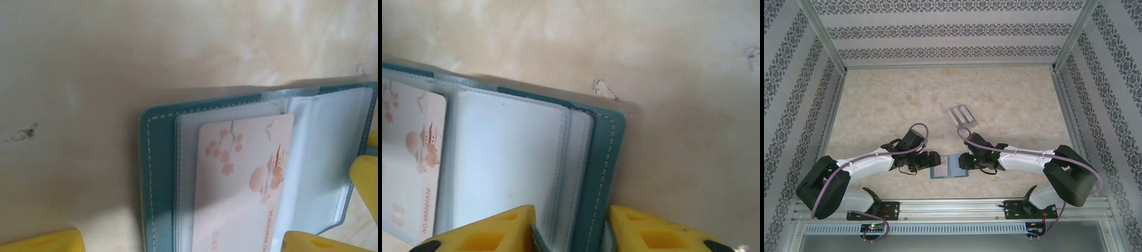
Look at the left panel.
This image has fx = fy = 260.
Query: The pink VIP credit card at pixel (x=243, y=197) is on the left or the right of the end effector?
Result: right
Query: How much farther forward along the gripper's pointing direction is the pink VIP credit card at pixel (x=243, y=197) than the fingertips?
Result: 2.7 cm
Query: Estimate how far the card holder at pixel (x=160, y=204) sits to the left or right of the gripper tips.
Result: 0.8 cm to the left
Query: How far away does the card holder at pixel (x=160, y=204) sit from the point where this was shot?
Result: 9.8 cm
